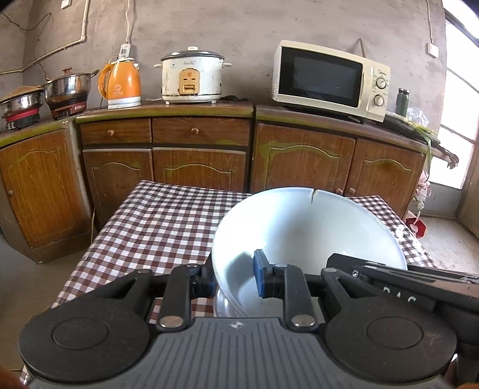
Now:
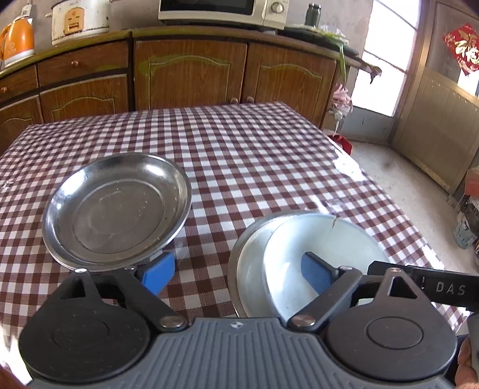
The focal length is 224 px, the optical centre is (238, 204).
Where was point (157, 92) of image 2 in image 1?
[274, 175]
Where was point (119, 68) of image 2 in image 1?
[239, 145]
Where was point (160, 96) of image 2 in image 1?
[276, 179]
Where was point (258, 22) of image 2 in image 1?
[362, 114]
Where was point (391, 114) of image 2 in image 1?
[459, 186]
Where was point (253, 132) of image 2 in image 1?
hidden
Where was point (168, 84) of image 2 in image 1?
[285, 169]
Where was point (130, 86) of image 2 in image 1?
[248, 164]
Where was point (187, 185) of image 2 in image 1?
hidden
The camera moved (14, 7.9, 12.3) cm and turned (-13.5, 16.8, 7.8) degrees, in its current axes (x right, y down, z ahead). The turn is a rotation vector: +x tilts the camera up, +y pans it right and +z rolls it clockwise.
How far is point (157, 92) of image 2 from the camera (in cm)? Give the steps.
Same point in image 1: (274, 175)
Lens distortion: too large to triangulate
Depth by eye: about 64.7 cm
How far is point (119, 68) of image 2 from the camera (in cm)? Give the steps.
Same point in image 1: (239, 145)
Lens distortion: too large to triangulate
Depth by eye: about 56.0 cm
